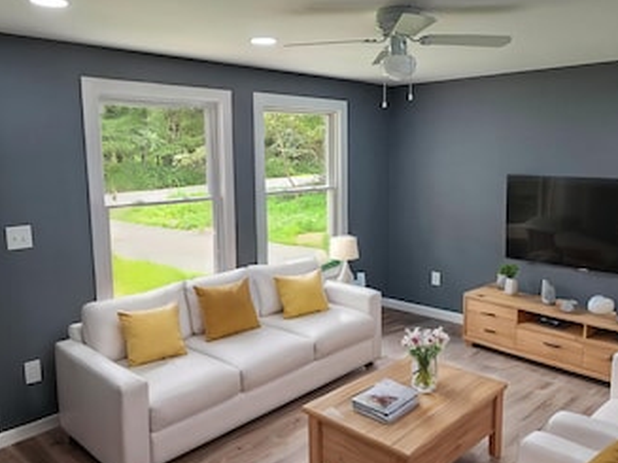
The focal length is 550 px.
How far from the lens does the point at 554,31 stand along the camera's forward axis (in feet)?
9.79

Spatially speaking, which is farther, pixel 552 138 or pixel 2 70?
pixel 552 138

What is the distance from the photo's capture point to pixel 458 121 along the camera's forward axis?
5021 millimetres

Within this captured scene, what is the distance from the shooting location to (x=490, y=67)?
170 inches

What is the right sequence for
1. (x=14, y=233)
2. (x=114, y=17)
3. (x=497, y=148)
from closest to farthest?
(x=114, y=17) → (x=14, y=233) → (x=497, y=148)

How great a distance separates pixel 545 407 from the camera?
3.59m

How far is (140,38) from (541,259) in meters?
3.48

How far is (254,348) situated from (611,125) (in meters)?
3.09

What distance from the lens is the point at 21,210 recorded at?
318 cm

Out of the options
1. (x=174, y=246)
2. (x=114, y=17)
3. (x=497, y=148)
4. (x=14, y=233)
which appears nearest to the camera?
(x=114, y=17)

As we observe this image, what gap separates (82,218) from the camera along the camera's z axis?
3.45 metres

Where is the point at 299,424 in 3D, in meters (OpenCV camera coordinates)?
(-0.06, 1.19, 3.41)

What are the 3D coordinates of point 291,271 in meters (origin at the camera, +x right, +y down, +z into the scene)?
(-0.13, 0.31, 4.30)

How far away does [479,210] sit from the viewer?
4972 millimetres

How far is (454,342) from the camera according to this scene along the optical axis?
187 inches

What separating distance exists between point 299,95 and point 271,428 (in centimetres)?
270

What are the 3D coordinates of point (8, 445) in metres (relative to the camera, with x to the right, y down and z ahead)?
(-1.74, 1.23, 3.20)

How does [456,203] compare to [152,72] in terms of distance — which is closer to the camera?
[152,72]

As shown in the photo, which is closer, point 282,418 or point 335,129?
point 282,418

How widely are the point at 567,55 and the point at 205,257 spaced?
2.99 metres

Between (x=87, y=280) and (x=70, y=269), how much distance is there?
0.14 meters

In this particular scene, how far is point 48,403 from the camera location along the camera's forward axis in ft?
11.1

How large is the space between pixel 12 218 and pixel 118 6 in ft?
4.67
